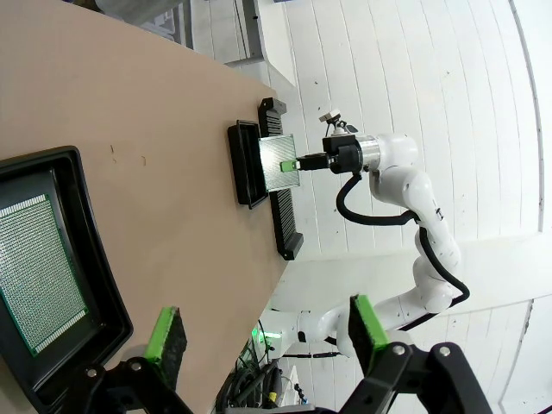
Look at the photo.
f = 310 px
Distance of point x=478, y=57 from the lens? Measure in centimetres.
160.6 cm.

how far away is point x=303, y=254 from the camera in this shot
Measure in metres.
2.183 m.

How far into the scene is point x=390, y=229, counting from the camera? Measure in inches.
79.2 in.

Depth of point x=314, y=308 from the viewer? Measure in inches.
88.1 in.

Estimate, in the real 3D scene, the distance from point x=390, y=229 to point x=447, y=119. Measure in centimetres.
83.5 cm.

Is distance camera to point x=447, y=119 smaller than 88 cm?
Nope.

